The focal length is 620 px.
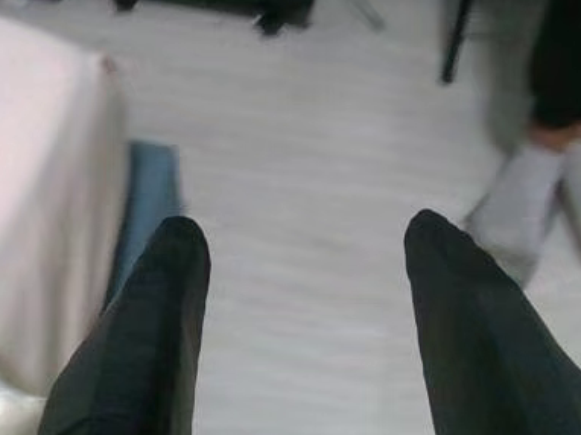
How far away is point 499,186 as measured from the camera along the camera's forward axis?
34.91 inches

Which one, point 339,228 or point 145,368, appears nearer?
point 145,368

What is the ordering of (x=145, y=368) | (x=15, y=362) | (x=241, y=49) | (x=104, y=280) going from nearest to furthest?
1. (x=145, y=368)
2. (x=15, y=362)
3. (x=104, y=280)
4. (x=241, y=49)

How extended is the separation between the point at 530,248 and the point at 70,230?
58.8 centimetres

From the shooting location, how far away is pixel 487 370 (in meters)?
0.07

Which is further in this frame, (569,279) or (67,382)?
(569,279)

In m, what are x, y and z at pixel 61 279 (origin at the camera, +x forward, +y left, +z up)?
(0.454, 0.169, -0.045)

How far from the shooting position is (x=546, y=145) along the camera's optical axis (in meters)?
0.86

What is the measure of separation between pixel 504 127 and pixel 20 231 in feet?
2.54

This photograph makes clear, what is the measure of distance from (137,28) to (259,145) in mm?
344

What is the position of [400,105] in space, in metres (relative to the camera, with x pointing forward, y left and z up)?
(0.985, -0.174, 0.178)

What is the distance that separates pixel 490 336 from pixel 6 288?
379 millimetres

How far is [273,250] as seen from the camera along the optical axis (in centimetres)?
85.4

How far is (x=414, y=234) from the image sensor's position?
0.10m

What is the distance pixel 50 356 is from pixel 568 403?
1.426 ft

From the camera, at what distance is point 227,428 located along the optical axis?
2.430 feet

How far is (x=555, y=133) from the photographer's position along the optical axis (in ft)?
2.75

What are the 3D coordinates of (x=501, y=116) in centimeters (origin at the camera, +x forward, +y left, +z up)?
(97.9, -32.9, 15.9)

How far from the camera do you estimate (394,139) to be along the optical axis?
0.95m

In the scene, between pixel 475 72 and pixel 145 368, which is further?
pixel 475 72

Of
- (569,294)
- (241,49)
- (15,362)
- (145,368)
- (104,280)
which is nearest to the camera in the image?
(145,368)

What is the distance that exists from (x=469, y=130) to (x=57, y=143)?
0.69m

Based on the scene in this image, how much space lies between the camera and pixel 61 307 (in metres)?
0.46
